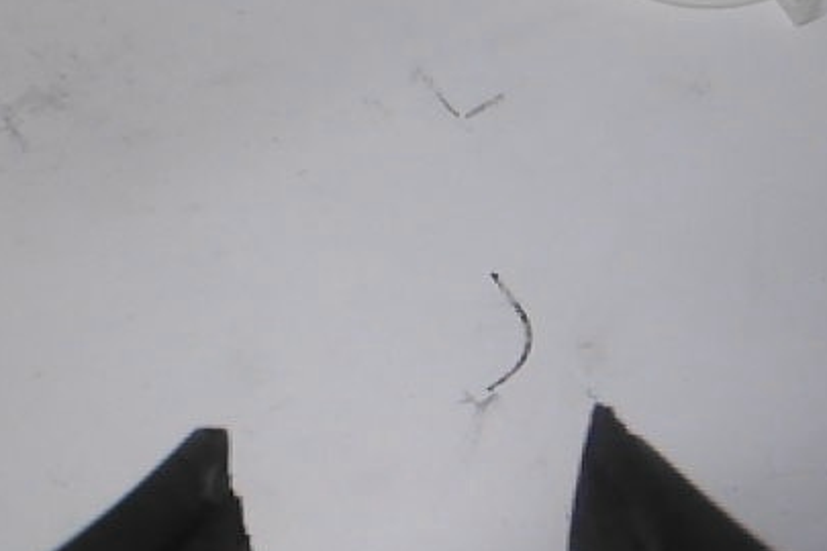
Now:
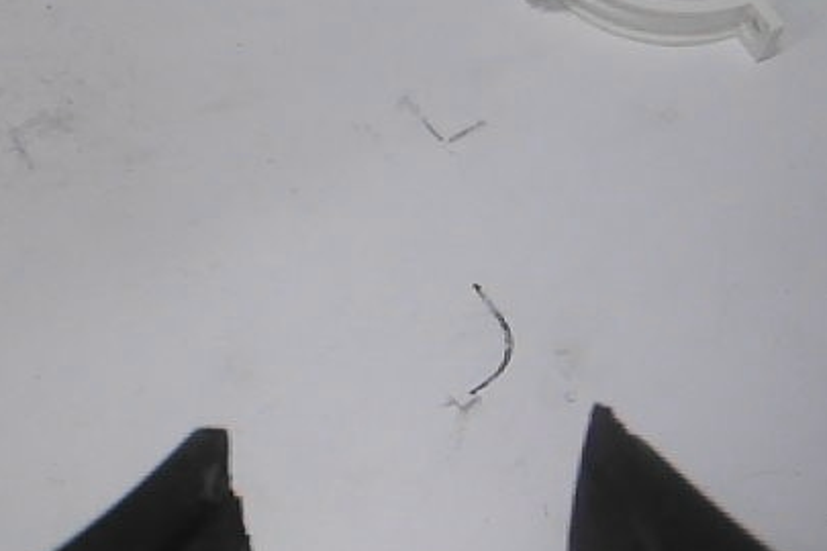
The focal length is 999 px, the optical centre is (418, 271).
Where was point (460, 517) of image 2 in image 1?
[477, 521]
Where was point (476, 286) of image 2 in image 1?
[494, 275]
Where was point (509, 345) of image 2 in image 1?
[528, 339]
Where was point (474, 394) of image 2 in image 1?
[492, 391]
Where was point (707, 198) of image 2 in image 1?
[739, 178]
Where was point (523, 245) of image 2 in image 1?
[543, 230]
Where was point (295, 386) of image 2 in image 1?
[304, 383]
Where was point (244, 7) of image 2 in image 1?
out of view
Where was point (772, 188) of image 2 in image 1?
[809, 166]
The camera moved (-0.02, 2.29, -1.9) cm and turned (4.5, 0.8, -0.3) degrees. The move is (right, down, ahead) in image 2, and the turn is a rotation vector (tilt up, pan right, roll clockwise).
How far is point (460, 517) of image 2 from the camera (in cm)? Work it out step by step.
In image 1: (477, 521)
Lens distortion: small
With the camera's turn undone = (477, 521) rotated by (-4.5, -0.8, 0.3) degrees = (463, 606)
Parallax in y = 606 - 517 = 89 px
Pixels from centre = 606 - 271 = 335 px
Depth = (focal length × move down - pixels from centre × move ahead) / parallax = (999 × 2.29 - 335 × (-1.9)) / 89 = (2287.71 - (-636.5)) / 89 = 2924.21 / 89 = 32.9 cm
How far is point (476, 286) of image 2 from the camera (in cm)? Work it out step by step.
In image 1: (494, 275)
Lens distortion: small
With the camera's turn undone = (494, 275) rotated by (-4.5, -0.8, 0.3) degrees = (480, 354)
Parallax in y = 354 - 286 = 68 px
Pixels from centre = 354 - 271 = 83 px
Depth = (focal length × move down - pixels from centre × move ahead) / parallax = (999 × 2.29 - 83 × (-1.9)) / 68 = (2287.71 - (-157.7)) / 68 = 2445.41 / 68 = 36.0 cm
